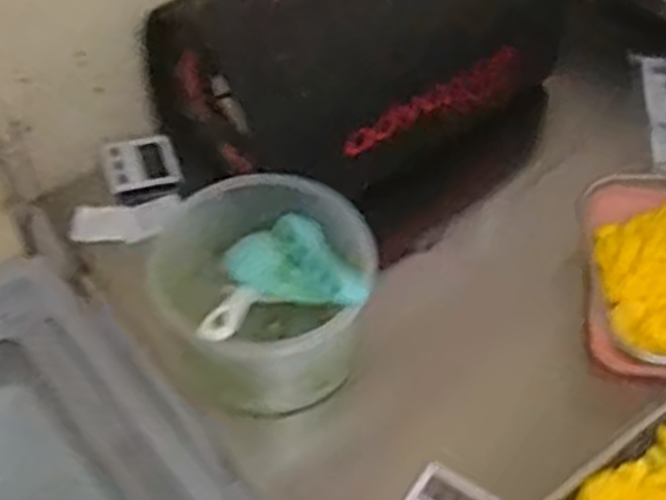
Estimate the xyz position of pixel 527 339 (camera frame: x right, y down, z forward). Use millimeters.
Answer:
(356, 164, 1663)

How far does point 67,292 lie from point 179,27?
25.3 cm

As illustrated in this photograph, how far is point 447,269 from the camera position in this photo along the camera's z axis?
5.506 feet

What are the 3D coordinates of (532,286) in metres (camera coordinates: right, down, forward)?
(0.363, 0.067, 1.654)

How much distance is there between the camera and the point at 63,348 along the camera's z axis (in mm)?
858

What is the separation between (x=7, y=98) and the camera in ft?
2.932

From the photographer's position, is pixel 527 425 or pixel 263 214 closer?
pixel 263 214

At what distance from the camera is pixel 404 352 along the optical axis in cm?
171.4

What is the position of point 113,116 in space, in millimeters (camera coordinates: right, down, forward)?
(-216, -133, 977)

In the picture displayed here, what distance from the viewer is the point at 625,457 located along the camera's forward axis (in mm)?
737

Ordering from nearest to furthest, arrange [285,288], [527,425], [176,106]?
[285,288], [176,106], [527,425]

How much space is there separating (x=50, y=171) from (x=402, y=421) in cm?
94.9

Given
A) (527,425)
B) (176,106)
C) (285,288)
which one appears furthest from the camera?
(527,425)

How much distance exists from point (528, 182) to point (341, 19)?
0.820 metres

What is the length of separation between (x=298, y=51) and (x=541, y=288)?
91.3 cm

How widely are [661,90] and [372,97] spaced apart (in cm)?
34.5

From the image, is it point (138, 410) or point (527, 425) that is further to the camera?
point (527, 425)

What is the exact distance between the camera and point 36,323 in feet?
2.816

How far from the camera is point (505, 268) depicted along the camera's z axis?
1662 mm

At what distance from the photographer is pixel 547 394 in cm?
166.5

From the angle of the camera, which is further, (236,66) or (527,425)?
(527,425)

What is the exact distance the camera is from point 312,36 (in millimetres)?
876

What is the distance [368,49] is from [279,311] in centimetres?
28.1
